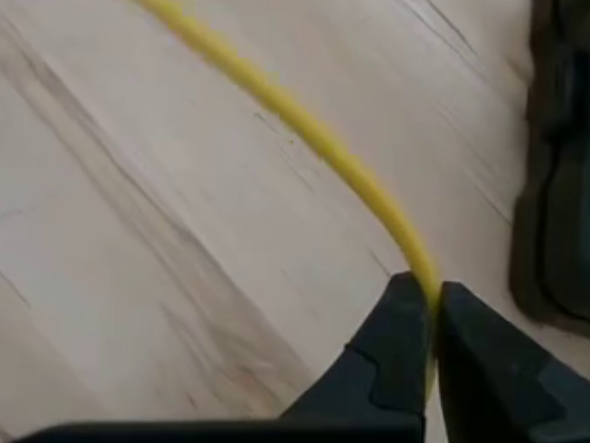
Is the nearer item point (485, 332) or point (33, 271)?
point (485, 332)

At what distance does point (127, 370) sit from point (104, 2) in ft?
0.379

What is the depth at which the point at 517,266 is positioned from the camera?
0.184 metres

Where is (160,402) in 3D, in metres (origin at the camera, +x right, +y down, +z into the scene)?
(-0.034, 0.048, 0.156)

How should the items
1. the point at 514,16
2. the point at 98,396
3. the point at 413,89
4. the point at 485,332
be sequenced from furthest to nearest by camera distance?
1. the point at 514,16
2. the point at 413,89
3. the point at 98,396
4. the point at 485,332

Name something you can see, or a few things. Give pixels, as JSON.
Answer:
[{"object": "yellow cord", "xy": [410, 235]}]

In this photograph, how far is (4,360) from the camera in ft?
0.501

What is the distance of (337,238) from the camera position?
0.180 metres

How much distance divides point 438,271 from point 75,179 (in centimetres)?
11.4

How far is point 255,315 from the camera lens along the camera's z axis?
6.62 inches

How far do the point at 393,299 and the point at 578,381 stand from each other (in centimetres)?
3.5

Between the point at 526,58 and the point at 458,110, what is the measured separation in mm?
46

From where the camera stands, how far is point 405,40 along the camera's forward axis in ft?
0.693

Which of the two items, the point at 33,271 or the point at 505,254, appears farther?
the point at 505,254

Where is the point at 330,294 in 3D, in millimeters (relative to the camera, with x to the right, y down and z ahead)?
(12, 22, 174)

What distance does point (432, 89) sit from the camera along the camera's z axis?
20.7cm

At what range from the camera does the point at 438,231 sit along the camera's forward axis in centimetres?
18.8

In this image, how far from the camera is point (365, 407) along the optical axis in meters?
0.060
